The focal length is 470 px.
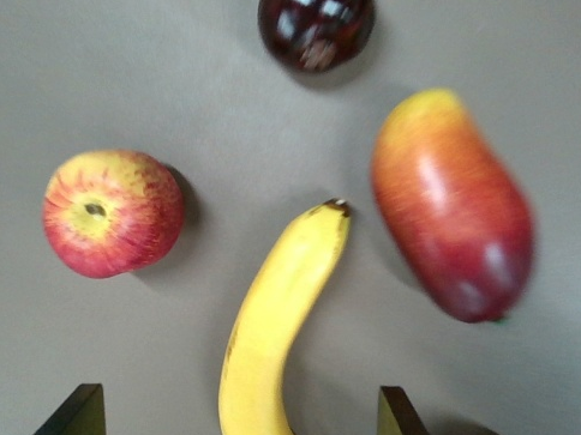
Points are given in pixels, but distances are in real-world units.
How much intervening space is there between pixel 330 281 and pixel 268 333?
2.15 inches

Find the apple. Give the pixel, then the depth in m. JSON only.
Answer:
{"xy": [113, 212], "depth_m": 0.238}

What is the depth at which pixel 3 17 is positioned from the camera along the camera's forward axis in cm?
30.8

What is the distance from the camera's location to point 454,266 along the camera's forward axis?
224mm

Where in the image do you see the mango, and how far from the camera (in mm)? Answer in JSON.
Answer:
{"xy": [456, 237], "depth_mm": 220}

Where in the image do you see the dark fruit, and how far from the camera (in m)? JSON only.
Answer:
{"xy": [315, 8], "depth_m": 0.230}

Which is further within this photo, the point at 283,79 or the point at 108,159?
the point at 283,79

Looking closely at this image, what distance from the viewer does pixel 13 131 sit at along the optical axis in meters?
0.31

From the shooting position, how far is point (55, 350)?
0.32 meters

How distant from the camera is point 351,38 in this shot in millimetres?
238

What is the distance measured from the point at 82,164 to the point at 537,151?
0.25m

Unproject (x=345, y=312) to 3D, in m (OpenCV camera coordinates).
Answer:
(0.033, 0.059, 0.287)

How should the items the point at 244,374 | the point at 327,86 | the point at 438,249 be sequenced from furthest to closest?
the point at 327,86, the point at 244,374, the point at 438,249

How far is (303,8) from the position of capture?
23.1 centimetres

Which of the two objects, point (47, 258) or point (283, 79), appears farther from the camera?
point (47, 258)

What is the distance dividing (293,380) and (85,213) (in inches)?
6.39

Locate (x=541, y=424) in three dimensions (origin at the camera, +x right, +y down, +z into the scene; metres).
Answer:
(0.148, 0.122, 0.274)

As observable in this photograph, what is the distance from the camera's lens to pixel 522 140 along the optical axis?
0.875ft

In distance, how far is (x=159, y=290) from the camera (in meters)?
0.30

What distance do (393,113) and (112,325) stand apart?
0.23 m
